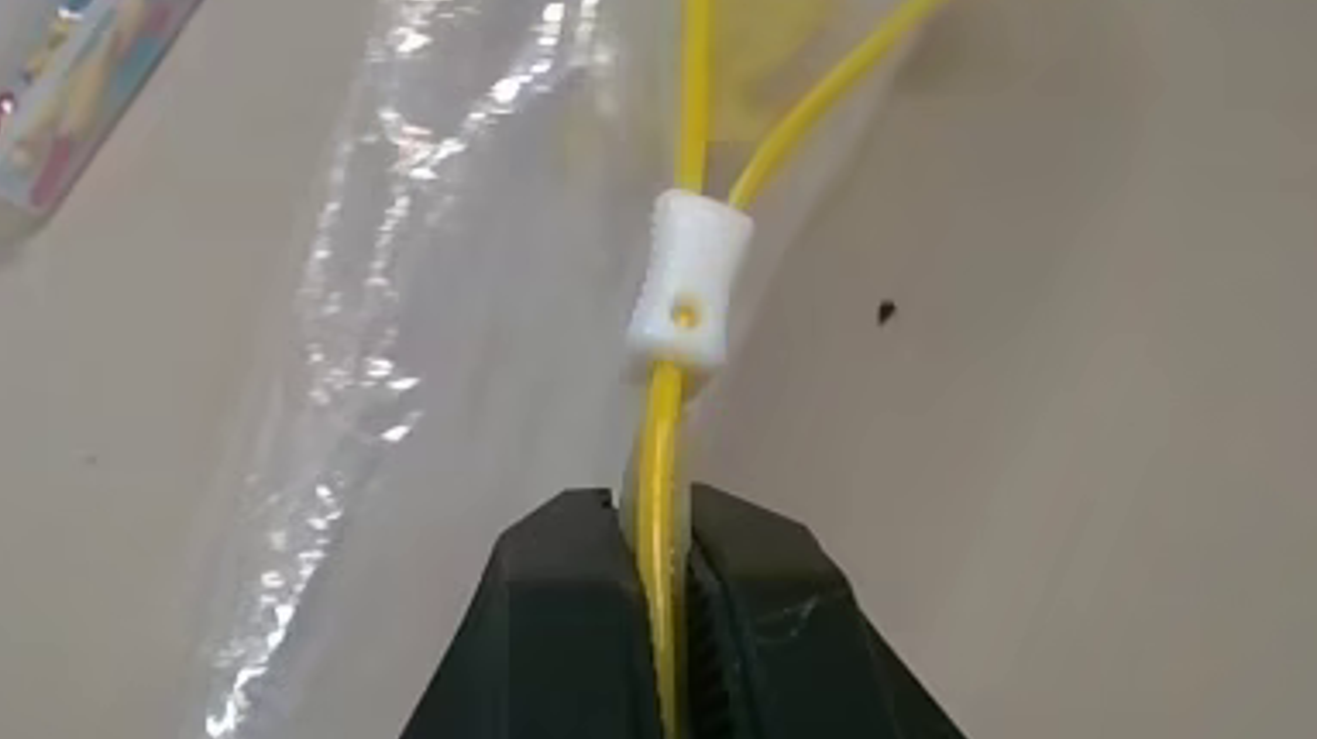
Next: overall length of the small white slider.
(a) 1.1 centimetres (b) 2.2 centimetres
a

